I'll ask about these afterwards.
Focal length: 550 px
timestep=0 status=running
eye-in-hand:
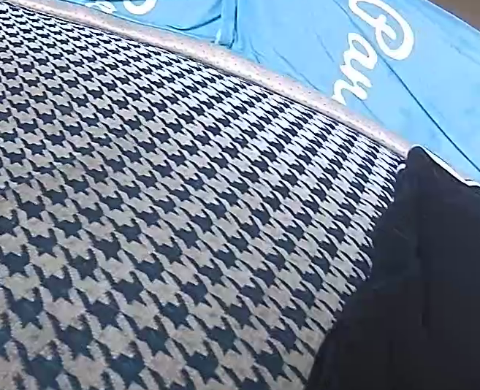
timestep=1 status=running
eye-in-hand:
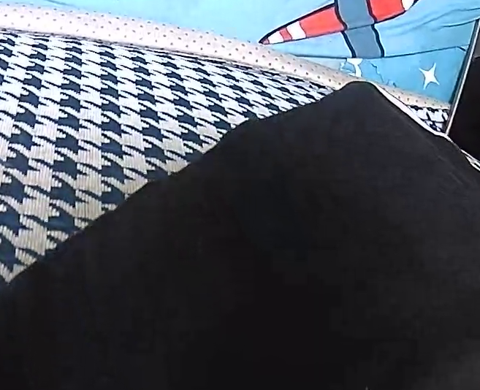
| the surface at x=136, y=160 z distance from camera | 30 centimetres. |
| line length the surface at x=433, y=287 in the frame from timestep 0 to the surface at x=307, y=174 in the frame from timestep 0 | 15 centimetres. |
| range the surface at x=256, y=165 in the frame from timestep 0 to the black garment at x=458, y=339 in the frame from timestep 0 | 20 centimetres. |
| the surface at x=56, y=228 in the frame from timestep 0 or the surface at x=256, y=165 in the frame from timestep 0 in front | The surface at x=56, y=228 in the frame from timestep 0. |
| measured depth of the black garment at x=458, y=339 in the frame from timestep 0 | 29 centimetres. |
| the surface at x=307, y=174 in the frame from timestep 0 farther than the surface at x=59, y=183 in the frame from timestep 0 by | 12 centimetres. |
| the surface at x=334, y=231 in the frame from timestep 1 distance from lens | 28 centimetres. |
